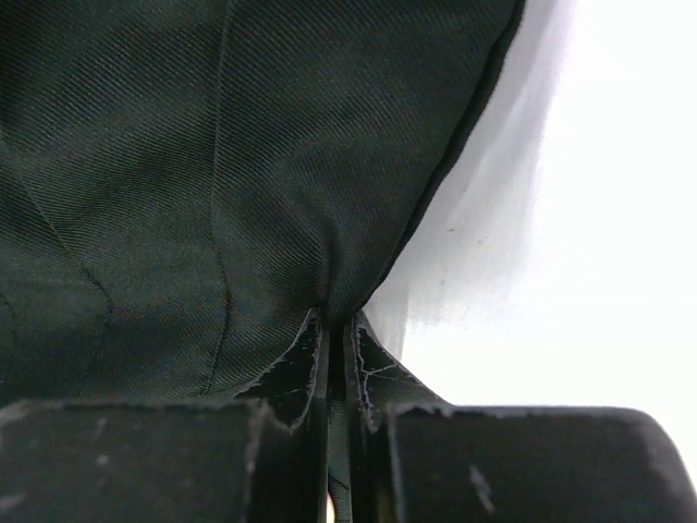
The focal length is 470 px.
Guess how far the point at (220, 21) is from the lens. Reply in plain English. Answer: Somewhere near 115 mm.
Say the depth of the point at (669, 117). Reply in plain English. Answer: I'd estimate 114 mm.
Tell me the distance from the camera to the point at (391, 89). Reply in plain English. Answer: Maybe 116 mm.
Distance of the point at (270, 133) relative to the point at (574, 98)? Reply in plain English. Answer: It's about 78 mm.
